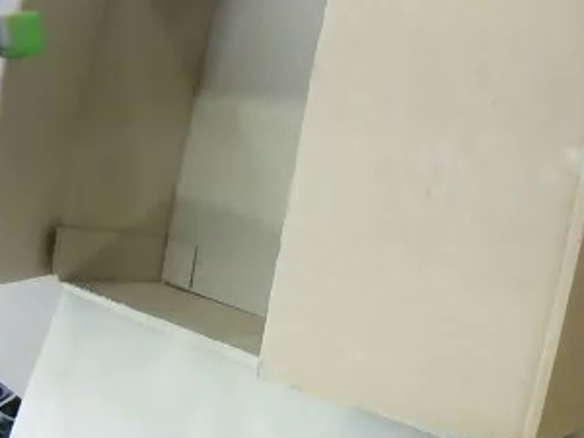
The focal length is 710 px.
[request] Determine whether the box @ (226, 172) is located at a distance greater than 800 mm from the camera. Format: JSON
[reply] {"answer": false}
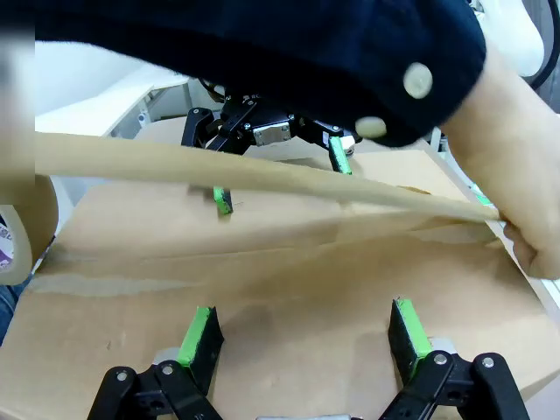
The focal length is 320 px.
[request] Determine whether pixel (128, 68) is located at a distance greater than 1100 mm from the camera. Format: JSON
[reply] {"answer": true}
